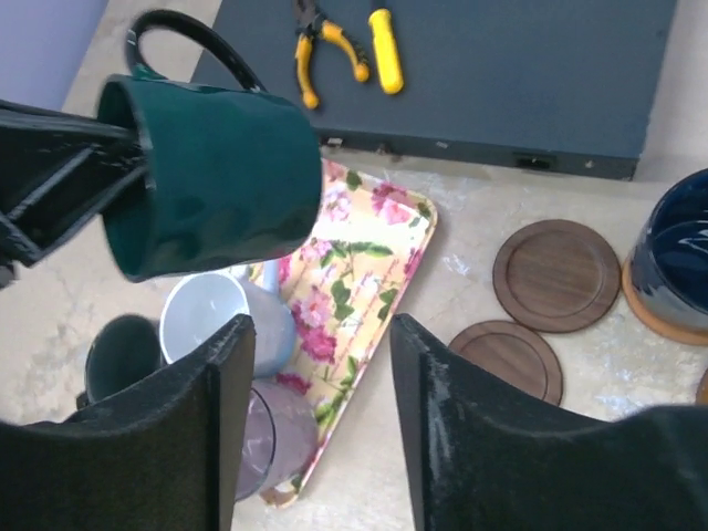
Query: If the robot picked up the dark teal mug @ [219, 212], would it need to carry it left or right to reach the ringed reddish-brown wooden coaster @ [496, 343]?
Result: Right
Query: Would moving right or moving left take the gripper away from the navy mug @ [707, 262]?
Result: Left
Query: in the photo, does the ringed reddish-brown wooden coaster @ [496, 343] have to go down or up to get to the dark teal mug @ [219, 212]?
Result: Up
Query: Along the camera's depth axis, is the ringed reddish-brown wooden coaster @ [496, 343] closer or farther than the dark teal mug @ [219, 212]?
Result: Farther
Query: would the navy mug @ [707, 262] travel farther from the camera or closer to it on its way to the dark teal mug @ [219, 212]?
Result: Closer
